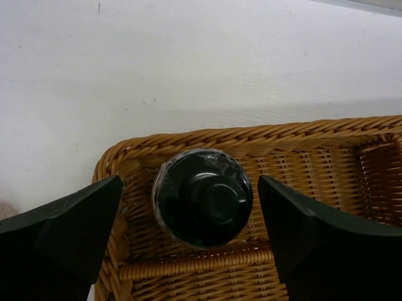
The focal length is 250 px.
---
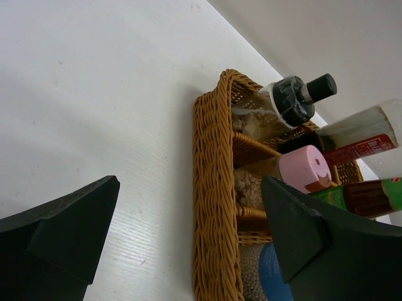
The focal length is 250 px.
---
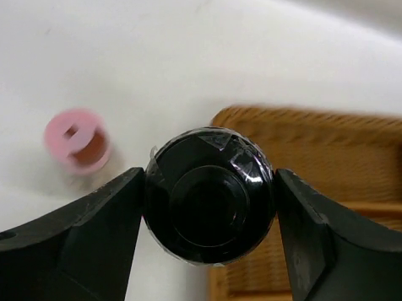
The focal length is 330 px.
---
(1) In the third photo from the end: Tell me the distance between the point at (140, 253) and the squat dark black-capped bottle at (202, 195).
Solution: A string stretched from the point at (140, 253) to the squat dark black-capped bottle at (202, 195) would measure 5.5 inches.
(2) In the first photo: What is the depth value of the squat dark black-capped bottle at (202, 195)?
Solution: The squat dark black-capped bottle at (202, 195) sits 5.0 inches from the camera.
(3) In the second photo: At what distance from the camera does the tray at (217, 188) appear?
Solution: From the lens, the tray at (217, 188) is about 9.6 inches away.
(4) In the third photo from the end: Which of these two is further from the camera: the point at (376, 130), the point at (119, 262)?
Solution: Of the point at (376, 130) and the point at (119, 262), the one with the larger depth is the point at (376, 130).
